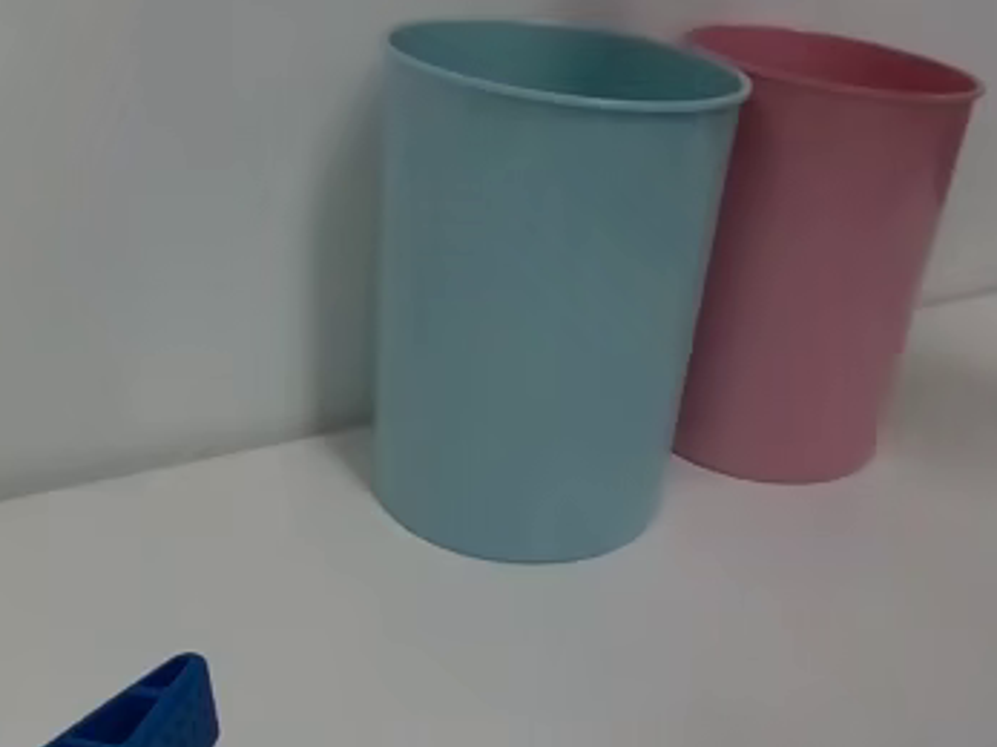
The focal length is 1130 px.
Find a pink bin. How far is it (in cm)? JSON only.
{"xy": [834, 191], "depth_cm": 53.4}
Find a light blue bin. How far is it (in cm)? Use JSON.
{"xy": [544, 254], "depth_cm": 44.7}
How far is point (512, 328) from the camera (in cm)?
46.0
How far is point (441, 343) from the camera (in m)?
0.474
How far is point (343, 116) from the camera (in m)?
0.536
